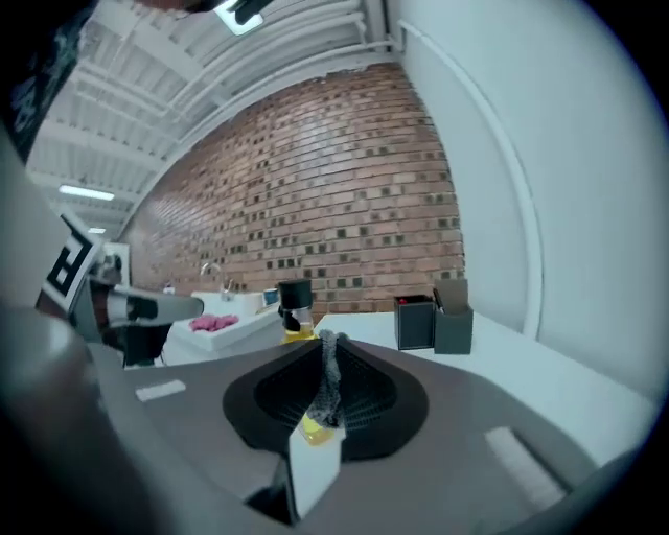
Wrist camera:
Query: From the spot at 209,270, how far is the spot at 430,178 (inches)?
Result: Estimated: 59.1 in.
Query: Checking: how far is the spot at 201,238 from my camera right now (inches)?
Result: Roughly 40.9 in from the viewpoint.
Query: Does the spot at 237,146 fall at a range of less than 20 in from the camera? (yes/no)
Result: no
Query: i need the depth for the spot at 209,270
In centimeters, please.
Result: Maybe 100.5 cm.
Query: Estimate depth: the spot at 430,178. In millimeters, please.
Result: Maybe 630 mm.
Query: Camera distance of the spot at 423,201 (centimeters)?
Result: It's about 64.2 cm away.
